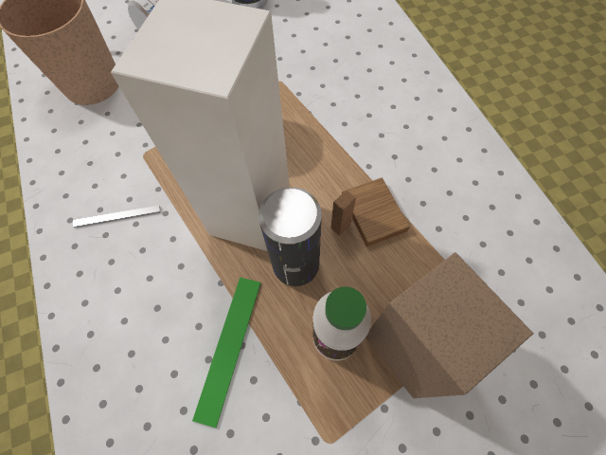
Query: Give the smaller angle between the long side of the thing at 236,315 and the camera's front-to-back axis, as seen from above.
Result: 17°
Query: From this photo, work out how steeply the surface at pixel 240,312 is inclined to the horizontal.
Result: 0°
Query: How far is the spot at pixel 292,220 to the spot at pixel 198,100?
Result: 12.4 centimeters
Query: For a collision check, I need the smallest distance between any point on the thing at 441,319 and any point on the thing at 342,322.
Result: 0.6 centimeters
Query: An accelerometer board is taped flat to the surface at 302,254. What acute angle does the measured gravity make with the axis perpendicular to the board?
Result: 90°
